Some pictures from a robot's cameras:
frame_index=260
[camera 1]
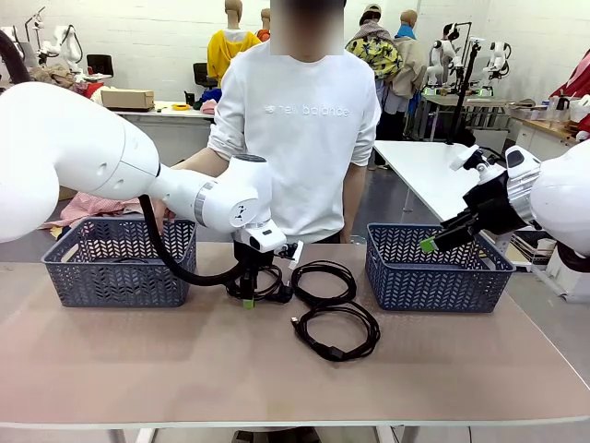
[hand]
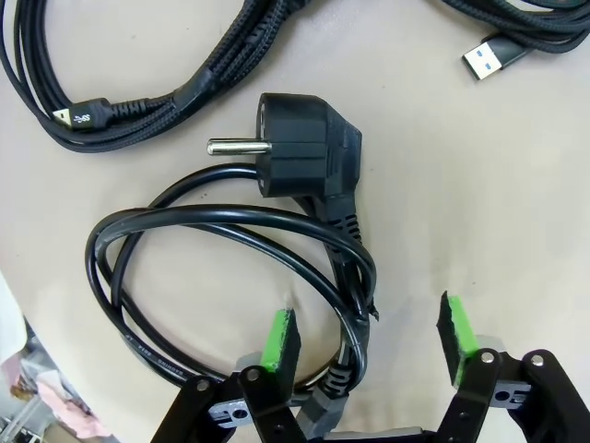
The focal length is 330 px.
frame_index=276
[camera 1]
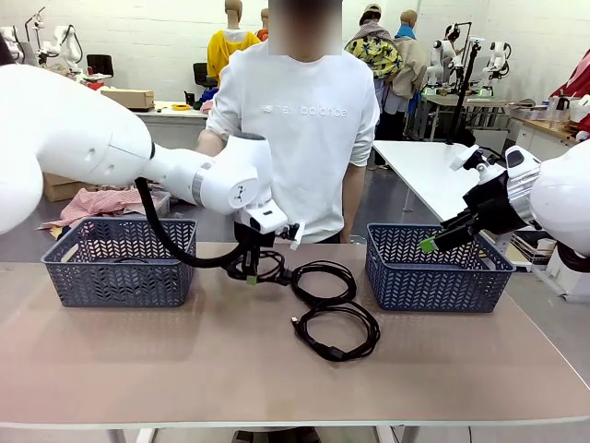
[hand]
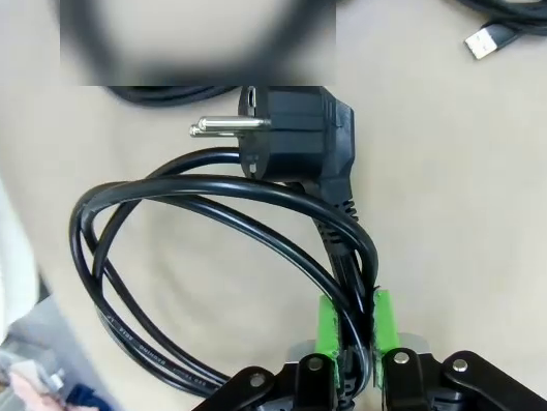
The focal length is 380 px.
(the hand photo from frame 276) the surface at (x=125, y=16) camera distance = 19.0 centimeters.
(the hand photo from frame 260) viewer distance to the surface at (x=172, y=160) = 14.6 centimeters.
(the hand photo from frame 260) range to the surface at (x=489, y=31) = 10.4 centimeters.
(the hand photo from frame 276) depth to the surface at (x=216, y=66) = 19.2 centimeters.
